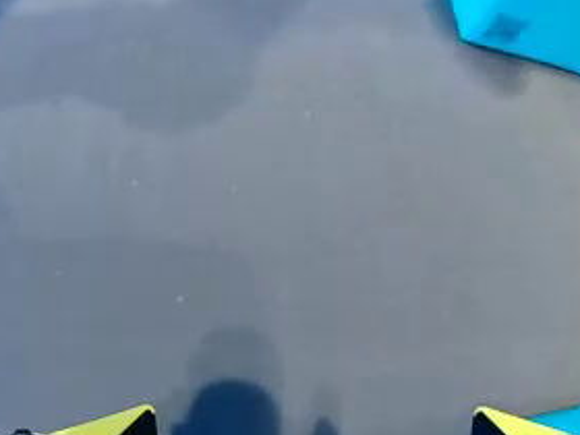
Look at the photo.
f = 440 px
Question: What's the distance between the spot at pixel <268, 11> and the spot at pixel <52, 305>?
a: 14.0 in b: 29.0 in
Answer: a

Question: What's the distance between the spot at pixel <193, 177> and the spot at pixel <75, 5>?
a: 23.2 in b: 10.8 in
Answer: b

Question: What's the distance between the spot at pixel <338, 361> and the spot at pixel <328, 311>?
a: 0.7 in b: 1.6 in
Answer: b

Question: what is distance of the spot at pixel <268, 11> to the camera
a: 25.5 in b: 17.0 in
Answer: b

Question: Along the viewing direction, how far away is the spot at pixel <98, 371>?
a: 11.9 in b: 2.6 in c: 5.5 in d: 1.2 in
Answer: a

